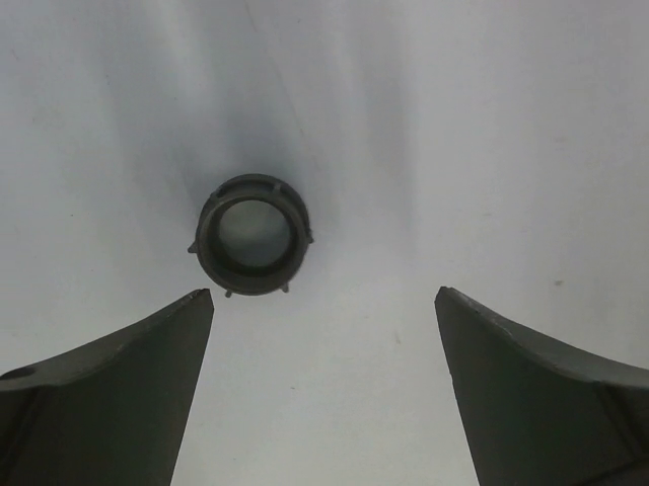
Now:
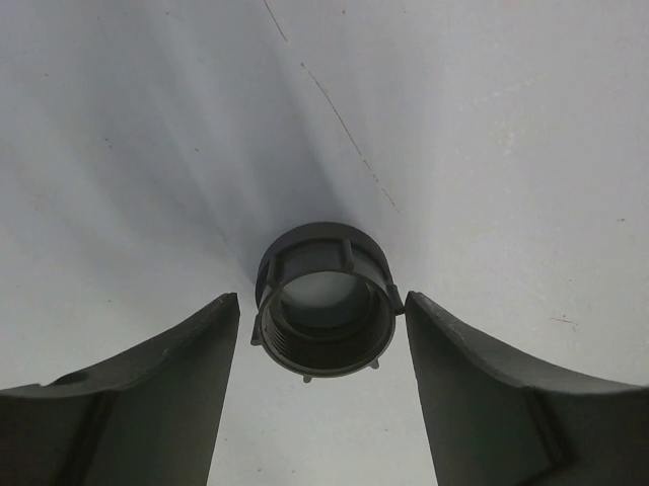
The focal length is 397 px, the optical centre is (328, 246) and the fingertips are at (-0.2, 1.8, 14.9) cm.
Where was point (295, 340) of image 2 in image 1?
[224, 263]
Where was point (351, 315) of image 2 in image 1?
[274, 254]
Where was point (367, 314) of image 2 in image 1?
[286, 252]
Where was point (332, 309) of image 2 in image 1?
[260, 247]
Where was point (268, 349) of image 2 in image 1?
[200, 258]
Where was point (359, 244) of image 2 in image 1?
[288, 192]
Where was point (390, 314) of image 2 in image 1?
[303, 242]
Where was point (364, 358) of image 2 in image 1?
[278, 283]
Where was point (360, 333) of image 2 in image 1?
[279, 269]
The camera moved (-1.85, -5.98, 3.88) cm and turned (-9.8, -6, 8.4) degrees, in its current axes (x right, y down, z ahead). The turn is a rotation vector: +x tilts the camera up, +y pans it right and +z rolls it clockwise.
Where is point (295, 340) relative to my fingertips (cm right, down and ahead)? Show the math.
Same point in image 1: (224, 263)
Lens distortion: small
Without the rotation = (224, 263) rotated by (9.8, 6, -8.4) degrees = (266, 207)
Parallax in y = 207 - 340 = -133 px
Pixels from centre = 207 - 246 = -39 px
Depth = (focal length * move down - pixels from centre * move ahead) / parallax = (397 * (-5.98) - (-39) * 3.88) / (-133) = (-2374.06 - (-151.32)) / (-133) = -2222.74 / (-133) = 16.7 cm
Right of the camera = (x - centre x) * depth / focal length = (295 - 328) * 16.7 / 397 = -1.4 cm
Down from the camera = (y - centre y) * depth / focal length = (340 - 246) * 16.7 / 397 = 4.0 cm
From the fingertips = (right, down, depth) - fingertips = (-1.4, 4.0, 16.7) - (-0.2, 1.8, 14.9) = (-1.2, 2.2, 1.8) cm
Would the fingertips close on that exact spot? no
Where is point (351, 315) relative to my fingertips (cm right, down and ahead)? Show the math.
Same point in image 1: (274, 254)
Lens distortion: small
Without the rotation = (274, 254) rotated by (9.8, 6, -8.4) degrees = (312, 191)
Parallax in y = 191 - 315 = -124 px
Pixels from centre = 191 - 246 = -55 px
Depth = (focal length * move down - pixels from centre * move ahead) / parallax = (397 * (-5.98) - (-55) * 3.88) / (-124) = (-2374.06 - (-213.4)) / (-124) = -2160.66 / (-124) = 17.4 cm
Right of the camera = (x - centre x) * depth / focal length = (351 - 328) * 17.4 / 397 = 1.0 cm
Down from the camera = (y - centre y) * depth / focal length = (315 - 246) * 17.4 / 397 = 3.0 cm
From the fingertips = (right, down, depth) - fingertips = (1.0, 3.0, 17.4) - (-0.2, 1.8, 14.9) = (1.2, 1.2, 2.5) cm
Would the fingertips close on that exact spot? no
